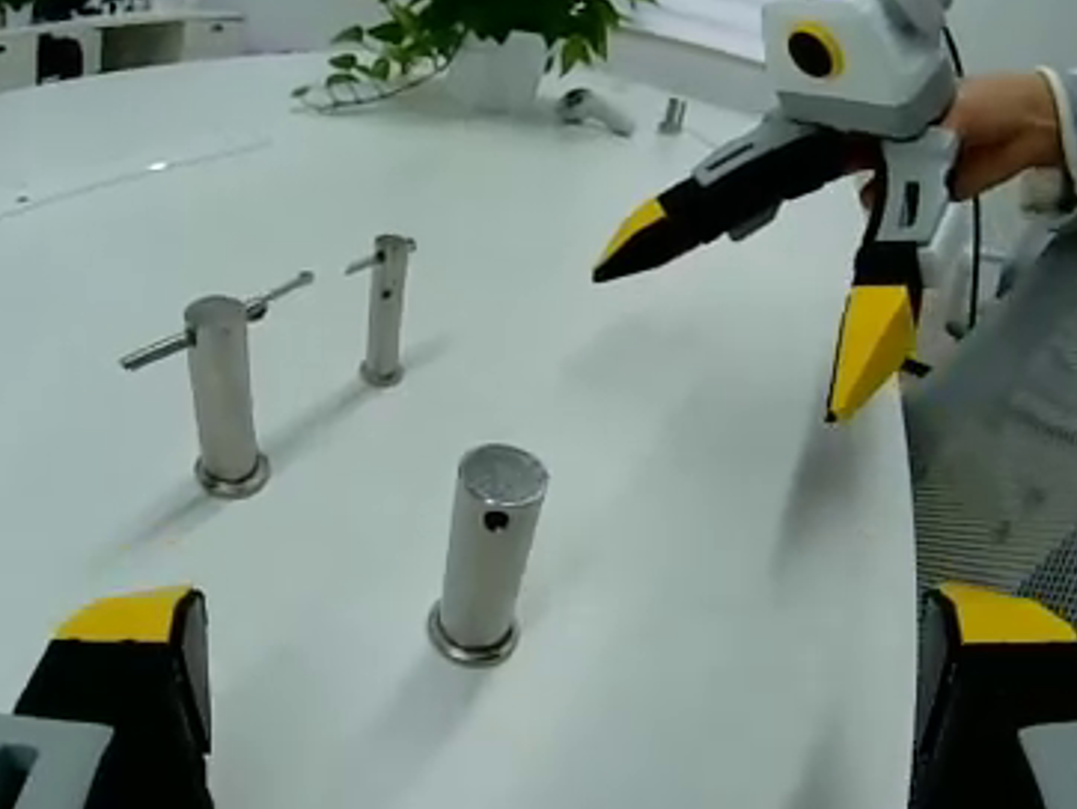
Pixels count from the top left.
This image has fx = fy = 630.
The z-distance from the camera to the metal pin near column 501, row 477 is 0.13 meters.
